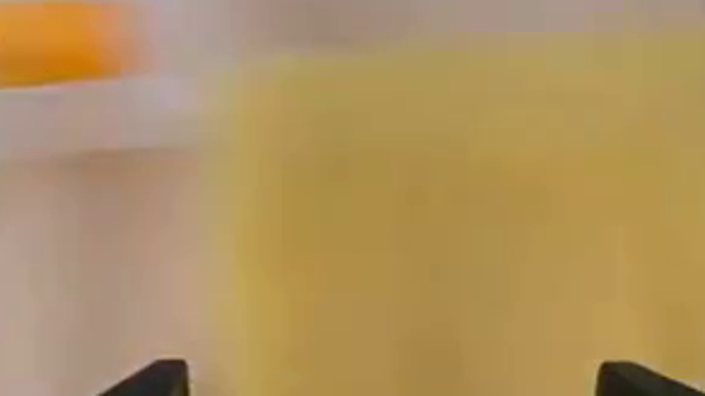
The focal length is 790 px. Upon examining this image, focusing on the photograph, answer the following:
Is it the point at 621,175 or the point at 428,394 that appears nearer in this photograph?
the point at 428,394

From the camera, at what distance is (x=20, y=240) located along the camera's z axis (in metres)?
0.317

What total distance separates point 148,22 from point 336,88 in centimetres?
9.2

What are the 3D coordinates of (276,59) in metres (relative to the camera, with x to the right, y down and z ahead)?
(-0.034, -0.061, 0.350)

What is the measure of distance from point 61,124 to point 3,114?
2.7 centimetres

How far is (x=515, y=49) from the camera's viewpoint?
35.3cm

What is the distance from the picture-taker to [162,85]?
34.4cm

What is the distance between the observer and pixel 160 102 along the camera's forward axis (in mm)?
341

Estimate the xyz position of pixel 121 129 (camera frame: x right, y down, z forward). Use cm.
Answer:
(-10.1, -2.9, 33.6)

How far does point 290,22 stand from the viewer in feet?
1.169

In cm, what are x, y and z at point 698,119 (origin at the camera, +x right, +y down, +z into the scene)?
(14.7, -3.2, 34.1)

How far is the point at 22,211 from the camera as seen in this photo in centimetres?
32.2

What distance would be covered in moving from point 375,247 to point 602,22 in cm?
14.6

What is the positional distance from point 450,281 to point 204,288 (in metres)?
0.100

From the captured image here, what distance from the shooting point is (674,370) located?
0.300 meters

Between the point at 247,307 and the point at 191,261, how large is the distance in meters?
0.031

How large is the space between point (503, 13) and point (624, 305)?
140 millimetres

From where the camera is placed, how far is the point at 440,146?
33.5 centimetres

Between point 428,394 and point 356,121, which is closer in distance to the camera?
point 428,394

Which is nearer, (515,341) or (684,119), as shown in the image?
(515,341)

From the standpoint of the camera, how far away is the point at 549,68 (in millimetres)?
349
